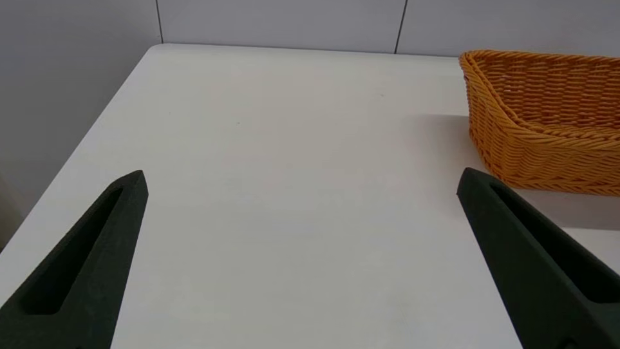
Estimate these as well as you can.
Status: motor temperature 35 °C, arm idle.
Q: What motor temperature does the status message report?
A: 35 °C
Q: How much farther from the camera is the point at 172,47 than the basket located at 575,120? A rough figure will do.
A: 11 cm.
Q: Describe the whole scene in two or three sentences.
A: A white tabletop fills most of the view, with grey panels behind it and to the left. A brown wicker basket stands at the right, partly cut off by the edge of the picture. Two dark gripper fingers come in from the bottom left and bottom right, and nothing is held between them.
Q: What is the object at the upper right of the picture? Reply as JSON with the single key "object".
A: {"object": "brown woven basket"}
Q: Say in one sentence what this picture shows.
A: A brown woven basket sits on a mostly bare white table, with two dark gripper fingers reaching in from the lower corners.
Q: Find the real distance, not the image one, between the basket located at 575,120 and the point at 406,49. A rough figure will do.
A: 29 cm.
Q: How far from the camera would you say the point at 168,281 is? A rough figure will do.
A: 33 cm.
Q: If I drew a straight line from the point at 284,79 to the point at 335,124, how long would it be? A rough figure will do.
A: 14 cm.
